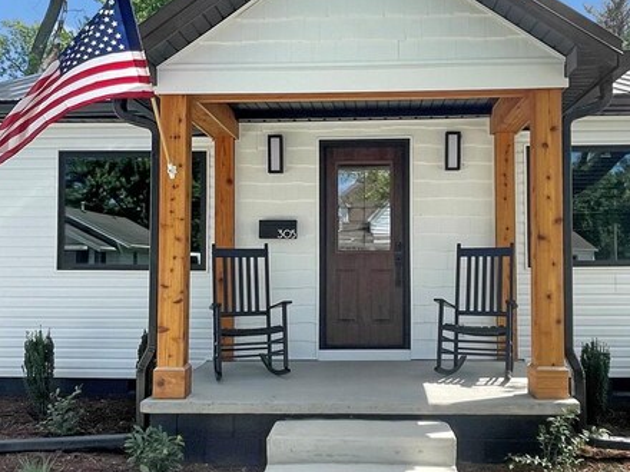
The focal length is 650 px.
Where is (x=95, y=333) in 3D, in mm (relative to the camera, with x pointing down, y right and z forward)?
(938, -2105, 6460)

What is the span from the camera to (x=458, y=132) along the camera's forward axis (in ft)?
19.9

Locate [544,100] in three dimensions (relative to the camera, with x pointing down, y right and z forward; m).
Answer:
(-0.93, 1.58, 4.36)

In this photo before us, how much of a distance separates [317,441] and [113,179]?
3.62 m

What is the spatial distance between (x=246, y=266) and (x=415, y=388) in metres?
1.83

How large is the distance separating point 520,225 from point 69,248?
4.36m

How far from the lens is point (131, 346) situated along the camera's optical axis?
644 centimetres

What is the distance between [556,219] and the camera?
171 inches

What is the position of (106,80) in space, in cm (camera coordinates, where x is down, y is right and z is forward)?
(-91, -122, 388)

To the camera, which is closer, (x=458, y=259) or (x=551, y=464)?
(x=551, y=464)

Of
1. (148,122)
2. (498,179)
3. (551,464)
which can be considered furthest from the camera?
(498,179)

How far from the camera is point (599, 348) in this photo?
5620mm

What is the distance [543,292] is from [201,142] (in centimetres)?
360

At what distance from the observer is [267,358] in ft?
18.0

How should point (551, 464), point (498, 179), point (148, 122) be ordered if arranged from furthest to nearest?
point (498, 179) > point (148, 122) > point (551, 464)

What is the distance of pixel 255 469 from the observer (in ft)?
14.6

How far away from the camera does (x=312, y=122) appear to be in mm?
6215

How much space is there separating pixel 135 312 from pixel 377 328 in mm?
2339

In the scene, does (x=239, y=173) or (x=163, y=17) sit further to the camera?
(x=239, y=173)

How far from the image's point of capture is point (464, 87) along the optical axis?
4.44 metres

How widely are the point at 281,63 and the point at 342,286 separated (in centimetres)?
244

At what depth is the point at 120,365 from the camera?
645 cm

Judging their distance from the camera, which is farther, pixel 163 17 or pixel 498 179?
pixel 498 179
